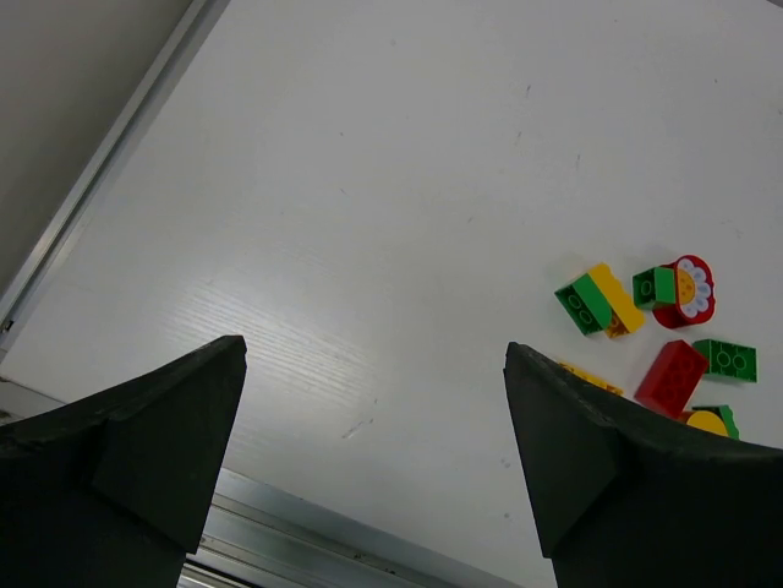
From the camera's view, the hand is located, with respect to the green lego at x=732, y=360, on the left.
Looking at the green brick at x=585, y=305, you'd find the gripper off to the left in this shot.
